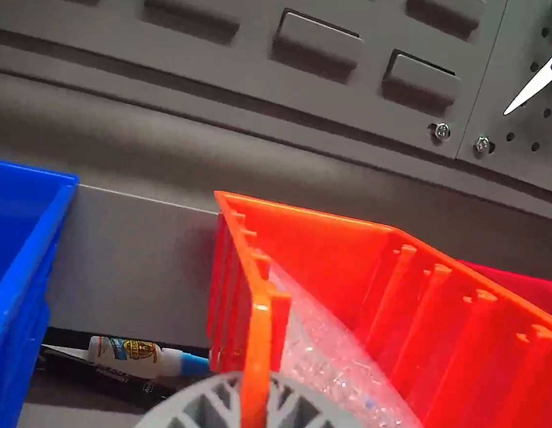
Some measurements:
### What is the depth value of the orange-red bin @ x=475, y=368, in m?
I'd estimate 0.168 m.

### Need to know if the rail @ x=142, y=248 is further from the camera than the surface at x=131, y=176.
No

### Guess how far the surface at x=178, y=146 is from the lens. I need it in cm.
Roughly 38.5 cm.

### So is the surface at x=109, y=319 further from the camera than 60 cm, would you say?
No

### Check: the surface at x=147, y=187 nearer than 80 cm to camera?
Yes

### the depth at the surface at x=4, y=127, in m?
Looks like 0.341 m.

